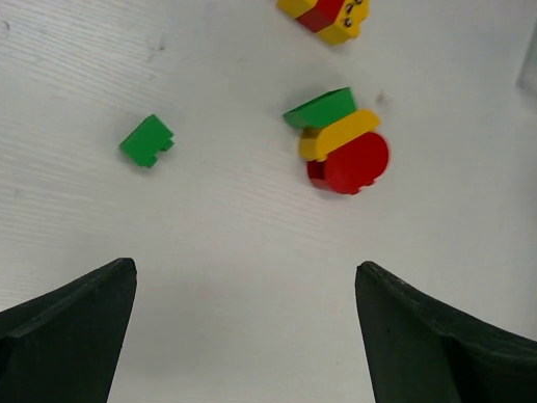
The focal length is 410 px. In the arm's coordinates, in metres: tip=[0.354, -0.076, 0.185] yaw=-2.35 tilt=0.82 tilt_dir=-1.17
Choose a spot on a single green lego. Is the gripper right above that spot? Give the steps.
Single green lego: pixel (145, 140)
Where the gripper would land: (166, 214)
Gap right in the image ≈ -0.017 m
Gap up in the image ≈ 0.053 m
Image right, in the arm's axes = (cos(yaw), sin(yaw)) = (cos(-2.35), sin(-2.35)) = (-0.703, -0.711)
Image up, in the arm's axes = (-sin(yaw), cos(yaw)) = (0.711, -0.703)
Move = gap right · image right + gap up · image up = -0.017 · (-0.703, -0.711) + 0.053 · (0.711, -0.703) = (0.050, -0.025) m
Target = tip + move = (0.354, -0.076) + (0.050, -0.025) = (0.404, -0.101) m
Length of the move = √(0.050² + (-0.025)²) = 0.056 m
Lined up (within 0.02 m)? 0.056 ≥ 0.02, so no
